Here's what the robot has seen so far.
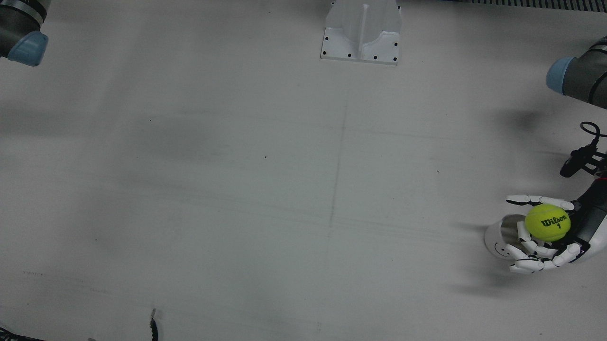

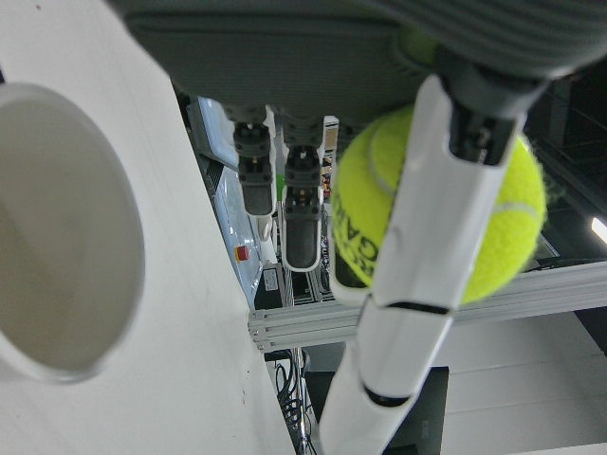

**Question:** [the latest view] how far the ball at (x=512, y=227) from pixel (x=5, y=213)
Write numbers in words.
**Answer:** nineteen centimetres

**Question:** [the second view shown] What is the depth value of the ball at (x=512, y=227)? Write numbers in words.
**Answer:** nine centimetres

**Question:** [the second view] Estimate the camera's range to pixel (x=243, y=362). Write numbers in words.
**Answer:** sixty-two centimetres

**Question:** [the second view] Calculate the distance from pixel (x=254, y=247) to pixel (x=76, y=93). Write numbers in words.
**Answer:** seventy-one centimetres

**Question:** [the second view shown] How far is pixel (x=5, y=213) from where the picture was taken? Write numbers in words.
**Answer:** eighteen centimetres

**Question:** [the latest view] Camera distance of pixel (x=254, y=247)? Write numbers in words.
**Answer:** one hundred one centimetres

